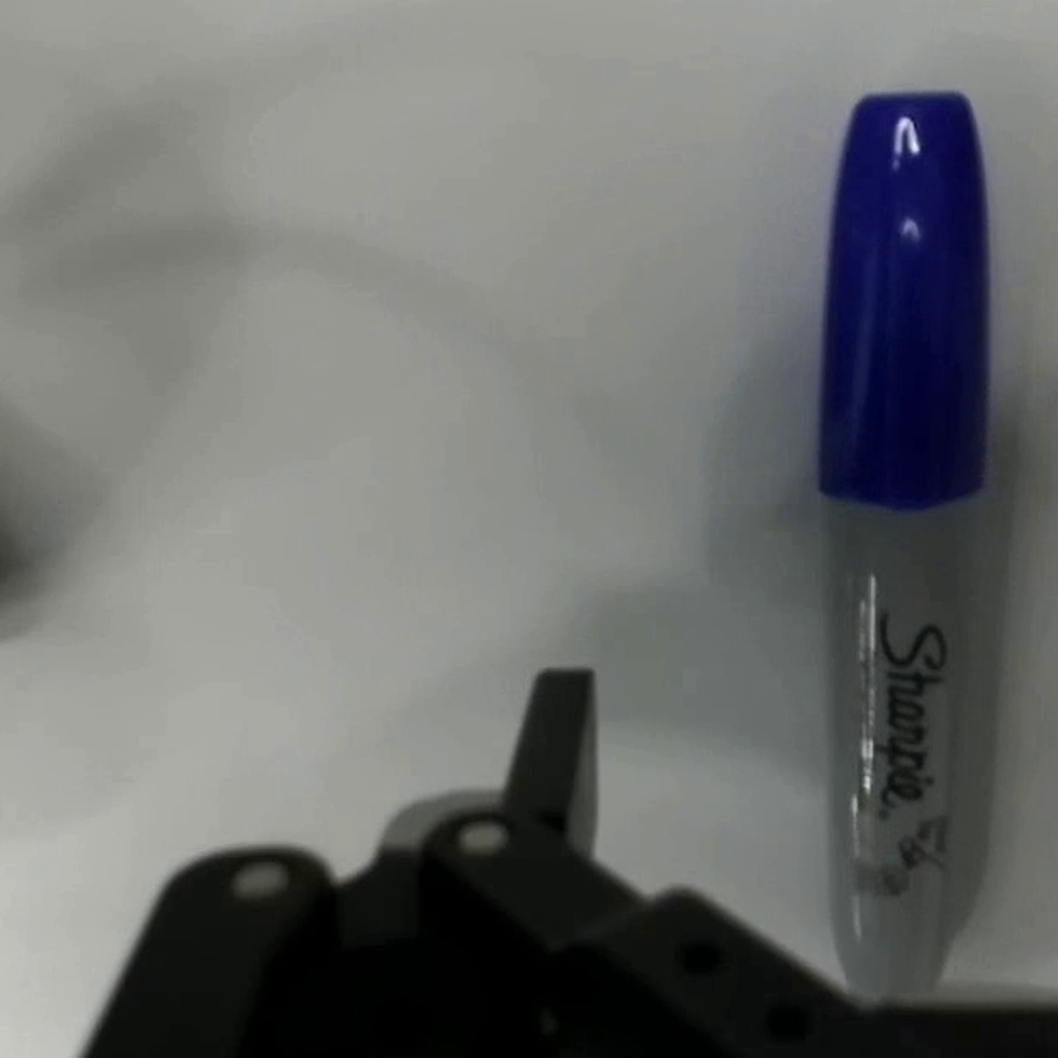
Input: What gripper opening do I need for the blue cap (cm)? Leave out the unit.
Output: 1.9
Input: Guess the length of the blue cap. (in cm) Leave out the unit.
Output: 4.8
